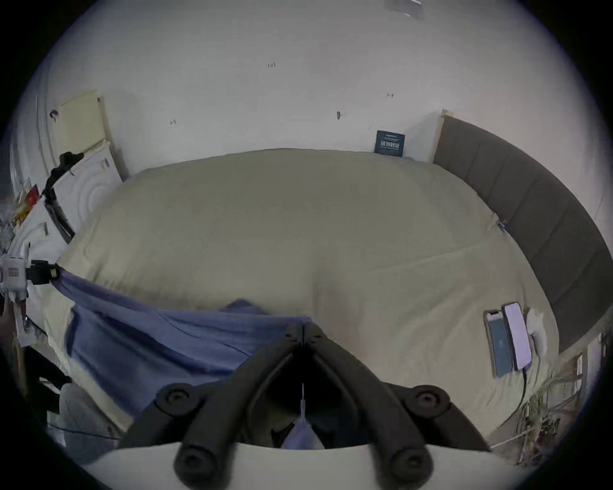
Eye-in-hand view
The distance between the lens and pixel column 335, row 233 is 392 mm.
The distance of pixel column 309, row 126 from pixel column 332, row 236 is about 766 mm.
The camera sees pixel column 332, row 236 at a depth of 387 mm.
